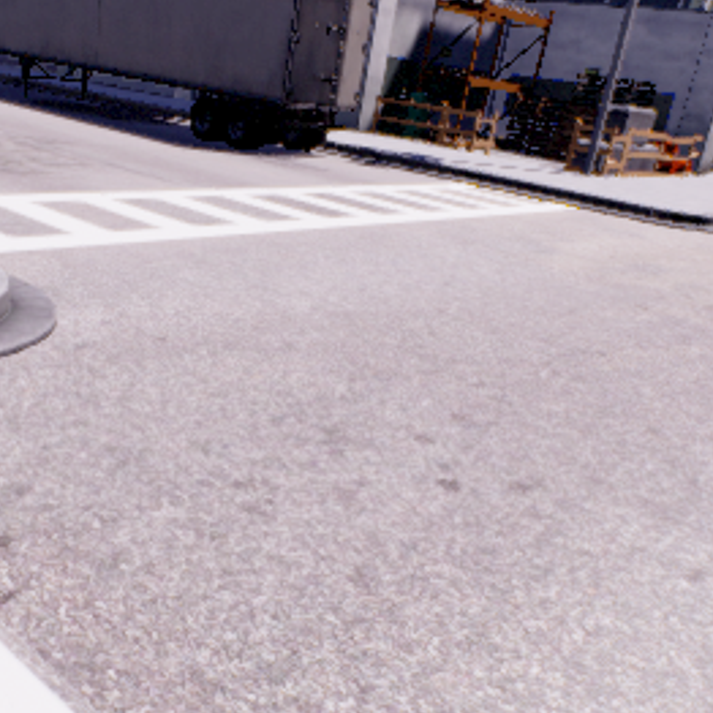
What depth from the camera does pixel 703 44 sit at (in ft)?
99.5

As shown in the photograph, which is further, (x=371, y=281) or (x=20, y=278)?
(x=371, y=281)

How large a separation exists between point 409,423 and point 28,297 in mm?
3491

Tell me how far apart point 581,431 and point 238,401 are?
8.29 ft

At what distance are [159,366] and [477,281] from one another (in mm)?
5567

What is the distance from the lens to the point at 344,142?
2414 centimetres

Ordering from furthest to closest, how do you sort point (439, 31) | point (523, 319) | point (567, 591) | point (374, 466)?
point (439, 31), point (523, 319), point (374, 466), point (567, 591)

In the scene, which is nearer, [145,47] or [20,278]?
[20,278]

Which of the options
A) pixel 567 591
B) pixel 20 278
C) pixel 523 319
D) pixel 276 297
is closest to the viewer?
pixel 567 591

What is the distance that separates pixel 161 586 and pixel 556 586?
1967 millimetres

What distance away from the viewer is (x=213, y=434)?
5423 mm

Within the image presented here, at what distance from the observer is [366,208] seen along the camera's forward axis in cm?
1547

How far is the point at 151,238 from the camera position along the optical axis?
1057cm

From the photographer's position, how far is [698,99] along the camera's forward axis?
30.6 m

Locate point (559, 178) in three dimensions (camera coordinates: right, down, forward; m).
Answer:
(4.91, -4.39, 23.13)

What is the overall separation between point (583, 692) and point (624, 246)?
12846mm

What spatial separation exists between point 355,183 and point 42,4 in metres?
14.1

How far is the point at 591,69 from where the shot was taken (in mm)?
32504

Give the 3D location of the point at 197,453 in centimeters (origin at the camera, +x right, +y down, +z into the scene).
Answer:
(-97, 59, 512)

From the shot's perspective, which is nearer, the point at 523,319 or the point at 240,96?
the point at 523,319

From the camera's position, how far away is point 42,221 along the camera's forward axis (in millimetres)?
10506

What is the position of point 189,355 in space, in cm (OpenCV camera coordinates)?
(-134, 0, 675)

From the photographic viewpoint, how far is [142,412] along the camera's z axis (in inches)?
218
